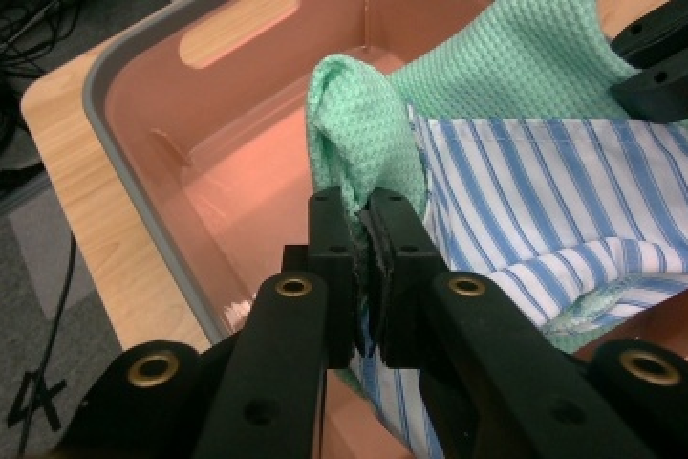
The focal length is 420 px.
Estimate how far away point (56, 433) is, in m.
0.883
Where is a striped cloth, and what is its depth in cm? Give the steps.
Position in the image: (574, 207)
Opposite edges: (565, 332), (572, 122)
Apparent size = √((572 − 565)² + (332 − 122)²) = 210 px
Real size ≈ 6.8 cm
Distance from the camera = focal length × real size ÷ apparent size = 420 × 6.8 ÷ 210 = 13.6 cm
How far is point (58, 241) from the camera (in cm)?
108.0
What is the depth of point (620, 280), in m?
0.135
